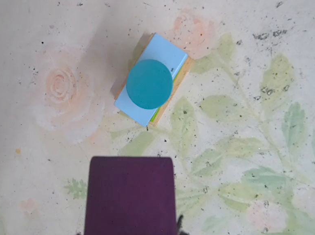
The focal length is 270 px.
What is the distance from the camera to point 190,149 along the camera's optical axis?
0.298 metres

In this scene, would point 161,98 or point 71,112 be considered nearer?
point 161,98

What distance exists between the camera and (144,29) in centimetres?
28.8

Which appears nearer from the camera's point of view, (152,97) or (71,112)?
(152,97)

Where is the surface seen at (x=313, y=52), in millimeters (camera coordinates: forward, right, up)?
(283, 151, 62)

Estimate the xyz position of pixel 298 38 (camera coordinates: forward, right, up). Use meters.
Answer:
(0.283, 0.138, 0.074)

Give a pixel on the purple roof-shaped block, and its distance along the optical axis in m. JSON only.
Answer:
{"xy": [129, 229], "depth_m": 0.090}

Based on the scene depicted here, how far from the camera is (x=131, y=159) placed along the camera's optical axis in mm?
97

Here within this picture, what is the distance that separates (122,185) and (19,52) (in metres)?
0.264

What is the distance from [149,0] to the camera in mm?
285

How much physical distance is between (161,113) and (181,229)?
0.120m

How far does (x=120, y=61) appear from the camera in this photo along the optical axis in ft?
0.958

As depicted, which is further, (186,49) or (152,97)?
(186,49)

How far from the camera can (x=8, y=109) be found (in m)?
0.303

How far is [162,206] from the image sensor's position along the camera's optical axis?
0.305 feet

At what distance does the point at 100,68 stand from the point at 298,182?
23.1cm

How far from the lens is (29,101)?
301 mm

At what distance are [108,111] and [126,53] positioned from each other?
6.2 centimetres
